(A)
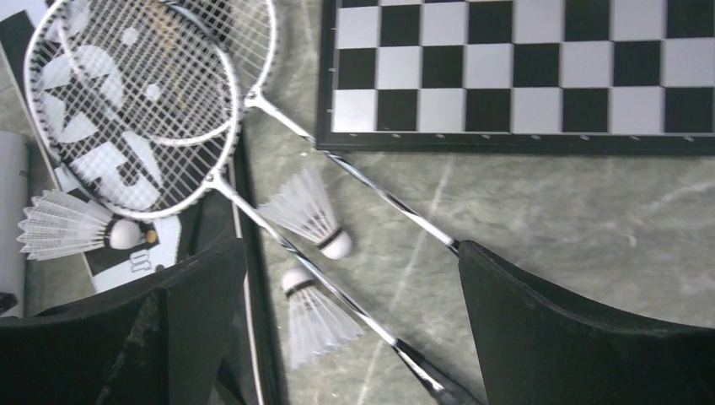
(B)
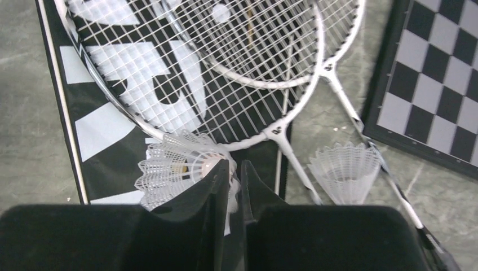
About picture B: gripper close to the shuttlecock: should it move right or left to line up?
right
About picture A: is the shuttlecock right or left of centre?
left
